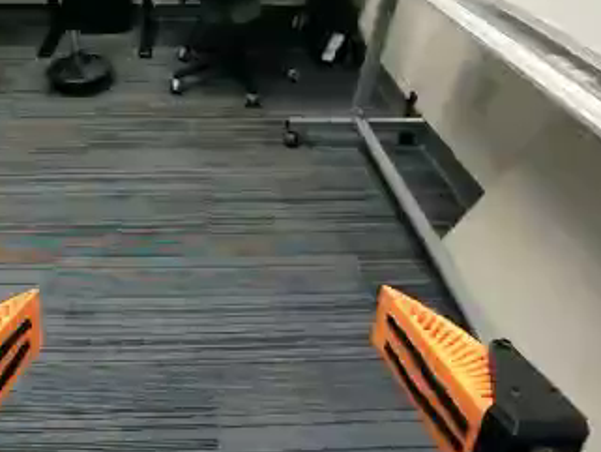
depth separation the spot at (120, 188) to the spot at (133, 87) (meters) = 0.5
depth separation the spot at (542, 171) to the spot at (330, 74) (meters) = 1.2
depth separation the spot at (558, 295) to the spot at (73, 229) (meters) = 0.2
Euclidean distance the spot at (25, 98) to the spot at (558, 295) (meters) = 2.1
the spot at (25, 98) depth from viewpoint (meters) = 1.8
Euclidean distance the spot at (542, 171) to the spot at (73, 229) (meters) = 1.3
